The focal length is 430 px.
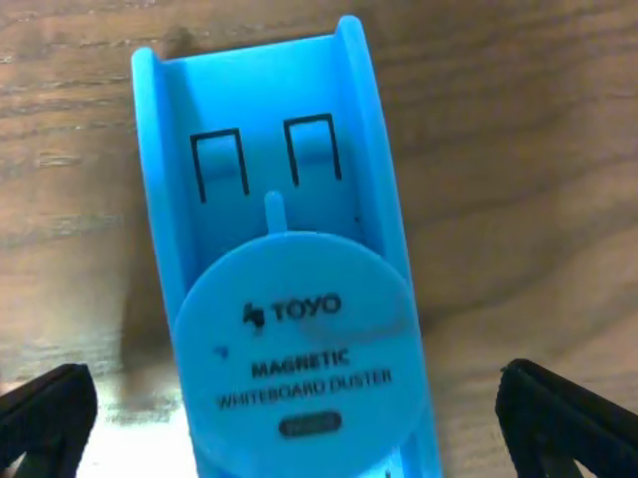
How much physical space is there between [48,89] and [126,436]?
3.69 inches

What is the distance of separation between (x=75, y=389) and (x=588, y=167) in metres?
0.138

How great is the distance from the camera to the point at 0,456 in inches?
2.53

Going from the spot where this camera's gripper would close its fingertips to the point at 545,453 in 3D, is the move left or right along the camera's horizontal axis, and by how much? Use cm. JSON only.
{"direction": "right", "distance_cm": 4.8}

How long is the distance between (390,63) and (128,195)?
77 millimetres

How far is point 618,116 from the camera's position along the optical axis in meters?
0.122

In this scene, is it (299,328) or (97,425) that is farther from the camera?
(97,425)

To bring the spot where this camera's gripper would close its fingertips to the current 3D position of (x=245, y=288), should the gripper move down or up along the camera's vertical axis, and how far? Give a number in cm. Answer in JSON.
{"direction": "up", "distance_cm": 2.4}

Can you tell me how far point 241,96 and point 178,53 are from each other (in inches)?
1.04

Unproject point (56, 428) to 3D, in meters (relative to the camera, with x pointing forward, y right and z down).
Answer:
(0.079, -0.051, 0.037)

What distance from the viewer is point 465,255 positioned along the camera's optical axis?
0.119 metres

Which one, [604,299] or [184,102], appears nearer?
[184,102]

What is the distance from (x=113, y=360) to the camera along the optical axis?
11.1 centimetres

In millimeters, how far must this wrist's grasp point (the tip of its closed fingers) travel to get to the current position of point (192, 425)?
22

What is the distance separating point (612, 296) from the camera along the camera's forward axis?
12.3 centimetres

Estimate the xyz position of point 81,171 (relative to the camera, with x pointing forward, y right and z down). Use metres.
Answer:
(0.108, -0.062, -0.018)

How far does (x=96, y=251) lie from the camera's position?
0.358ft

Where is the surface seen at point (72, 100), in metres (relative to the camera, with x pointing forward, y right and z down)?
(0.107, -0.064, -0.036)

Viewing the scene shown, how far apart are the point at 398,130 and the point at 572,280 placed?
0.063 meters

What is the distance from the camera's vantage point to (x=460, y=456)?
0.395ft

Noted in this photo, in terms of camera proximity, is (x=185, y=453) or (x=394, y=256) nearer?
(x=394, y=256)

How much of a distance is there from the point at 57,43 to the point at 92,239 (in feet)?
0.170

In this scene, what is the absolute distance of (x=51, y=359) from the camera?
0.109 m

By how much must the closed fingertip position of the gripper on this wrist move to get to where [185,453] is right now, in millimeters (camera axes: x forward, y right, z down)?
(19, -30, 23)

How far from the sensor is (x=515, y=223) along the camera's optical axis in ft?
0.393
